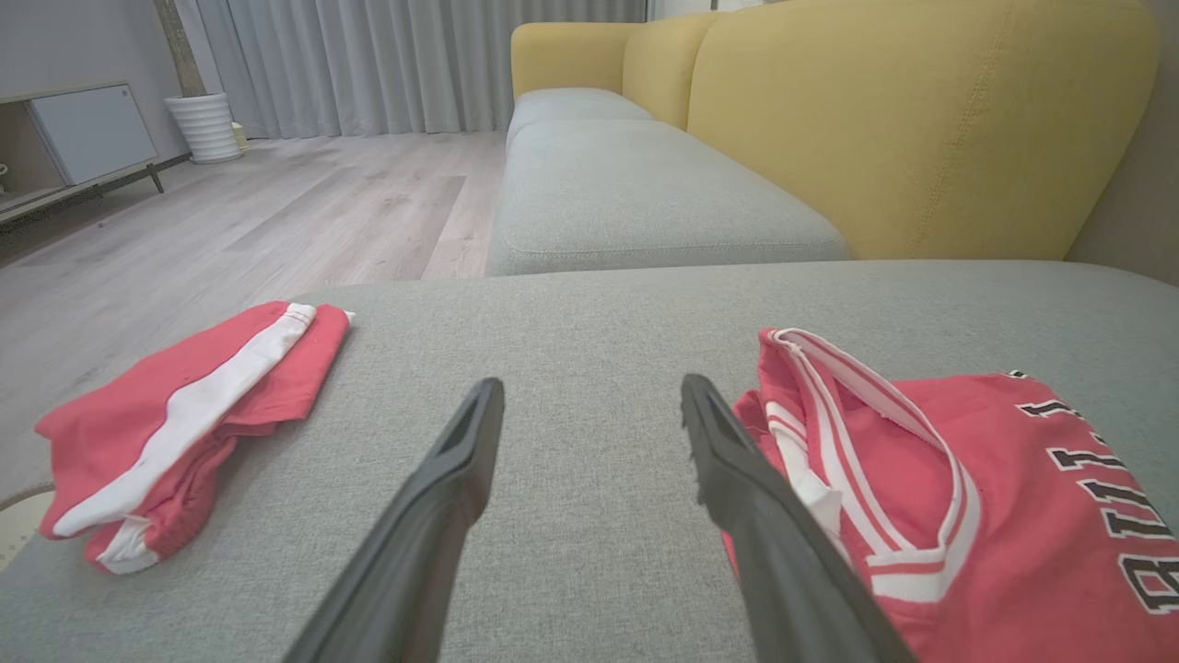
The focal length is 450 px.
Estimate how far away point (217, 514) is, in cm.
23.5
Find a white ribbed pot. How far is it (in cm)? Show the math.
Location: (204, 125)
Endpoints: (182, 134), (231, 120)
Size in the image = √((231 - 182)² + (134 - 120)²) = 51 px
True size ≈ 28.1 cm
Distance from the camera = focal length × true size / size in the image = 450 × 28.1 / 51 = 247.9 cm
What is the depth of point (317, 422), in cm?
29.0
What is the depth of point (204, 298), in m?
1.22
